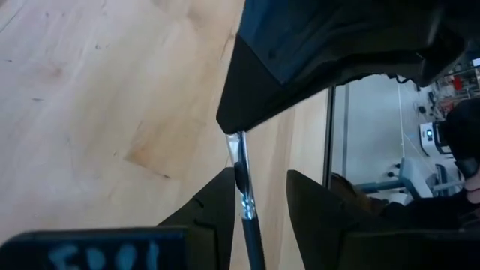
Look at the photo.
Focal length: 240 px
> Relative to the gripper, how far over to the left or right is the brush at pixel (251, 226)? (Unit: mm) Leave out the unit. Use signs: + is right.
-6
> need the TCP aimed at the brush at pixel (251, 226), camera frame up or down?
down
